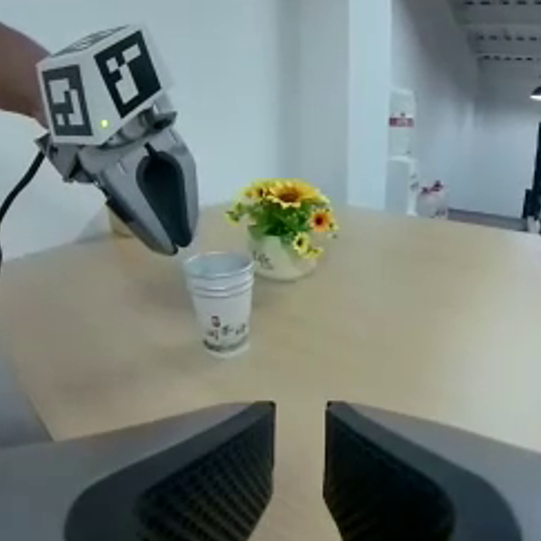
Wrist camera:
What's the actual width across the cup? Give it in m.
Approx. 0.062 m.
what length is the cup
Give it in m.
Approx. 0.113 m.
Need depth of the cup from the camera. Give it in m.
Approx. 0.340 m.
